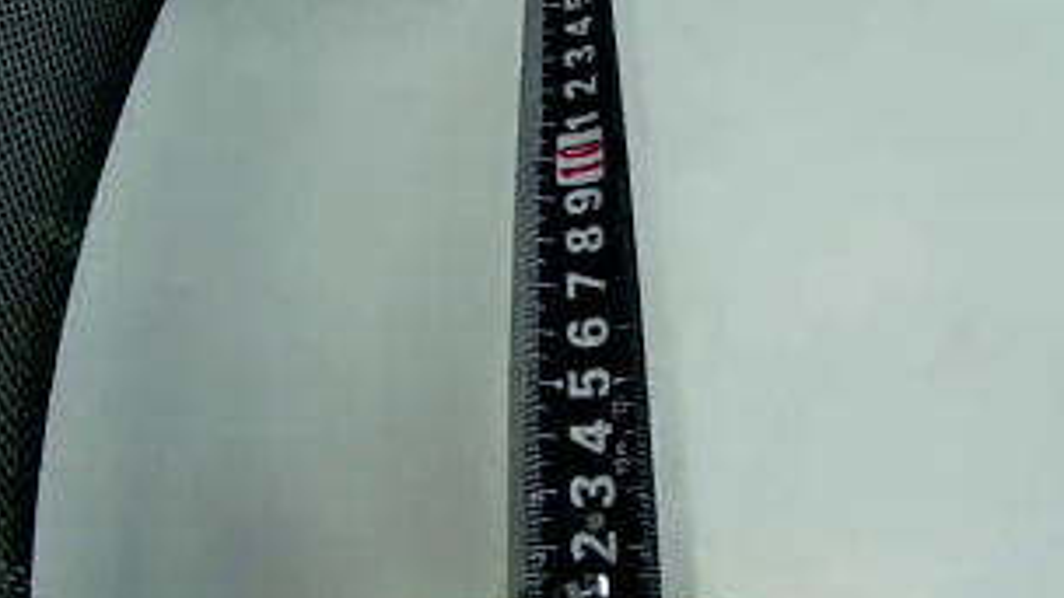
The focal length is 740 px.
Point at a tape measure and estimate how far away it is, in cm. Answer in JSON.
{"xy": [586, 561], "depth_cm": 12.0}
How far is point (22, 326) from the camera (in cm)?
17.7
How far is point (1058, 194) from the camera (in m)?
0.154
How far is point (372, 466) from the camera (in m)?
0.141
